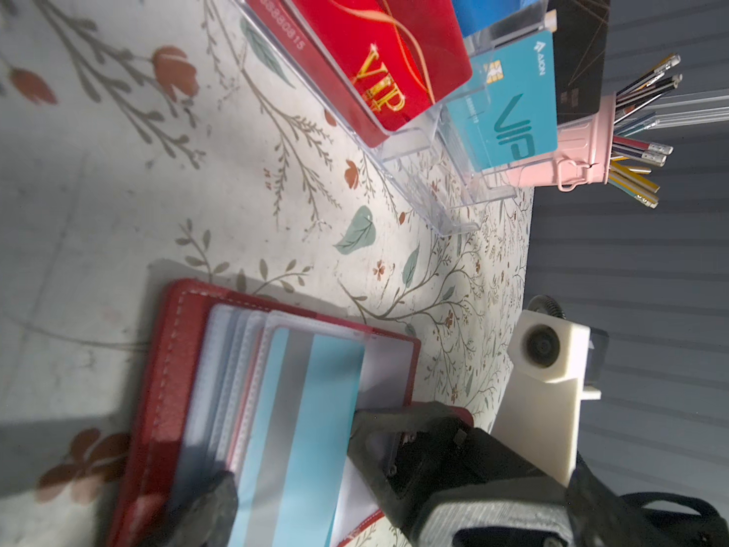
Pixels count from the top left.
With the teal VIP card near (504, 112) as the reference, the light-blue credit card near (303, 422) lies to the left in the picture.
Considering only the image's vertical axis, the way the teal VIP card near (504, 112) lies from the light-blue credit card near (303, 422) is up.
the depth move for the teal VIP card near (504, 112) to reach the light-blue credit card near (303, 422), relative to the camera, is closer
